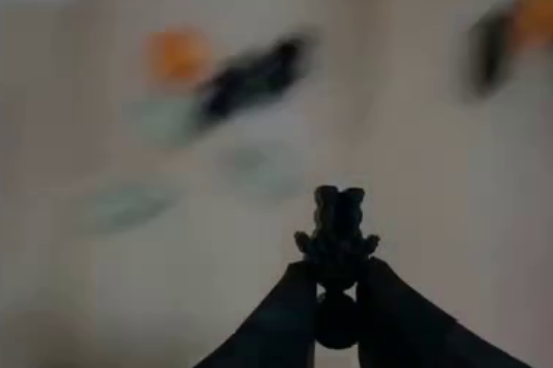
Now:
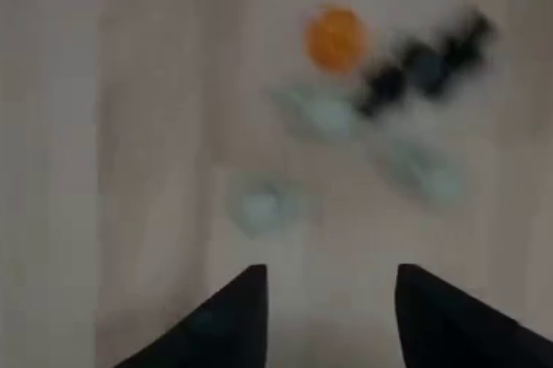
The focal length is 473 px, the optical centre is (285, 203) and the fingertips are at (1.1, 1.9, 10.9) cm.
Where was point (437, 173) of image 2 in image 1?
[276, 167]
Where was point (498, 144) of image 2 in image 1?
[328, 139]
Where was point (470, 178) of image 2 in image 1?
[306, 171]
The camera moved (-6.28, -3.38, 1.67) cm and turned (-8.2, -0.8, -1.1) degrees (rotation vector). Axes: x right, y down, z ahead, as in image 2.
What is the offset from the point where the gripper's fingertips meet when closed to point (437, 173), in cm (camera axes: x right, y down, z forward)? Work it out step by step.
In image 1: (276, 167)
Lens distortion: small
With the camera's turn undone = (276, 167) rotated by (8.2, 0.8, 1.1) degrees = (284, 98)
Shift in x = 284 - 437 = -153 px
Pixels from centre = 284 - 285 = -1 px
Depth = (focal length * move right - pixels from centre * move ahead) / shift = (473 * (-6.28) - (-1) * 1.67) / (-153) = (-2970.44 - (-1.67)) / (-153) = -2968.77 / (-153) = 19.4 cm
Right of the camera = (x - centre x) * depth / focal length = (437 - 285) * 19.4 / 473 = 6.2 cm
Down from the camera = (y - centre y) * depth / focal length = (173 - 203) * 19.4 / 473 = -1.2 cm
From the fingertips = (right, down, depth) - fingertips = (6.2, -1.2, 19.4) - (1.1, 1.9, 10.9) = (5.1, -3.1, 8.5) cm
Would closing now pinch that exact spot? no
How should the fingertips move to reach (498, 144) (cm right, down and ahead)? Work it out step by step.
In image 1: (328, 139)
Lens distortion: small
With the camera's turn undone = (328, 139) rotated by (8.2, 0.8, 1.1) degrees = (338, 69)
Shift in x = 338 - 498 = -160 px
Pixels from centre = 338 - 285 = 53 px
Depth = (focal length * move right - pixels from centre * move ahead) / shift = (473 * (-6.28) - 53 * 1.67) / (-160) = (-2970.44 - 88.51) / (-160) = -3058.95 / (-160) = 19.1 cm
Right of the camera = (x - centre x) * depth / focal length = (498 - 285) * 19.1 / 473 = 8.6 cm
Down from the camera = (y - centre y) * depth / focal length = (144 - 203) * 19.1 / 473 = -2.4 cm
From the fingertips = (right, down, depth) - fingertips = (8.6, -2.4, 19.1) - (1.1, 1.9, 10.9) = (7.5, -4.3, 8.2) cm
Would closing now pinch that exact spot? no
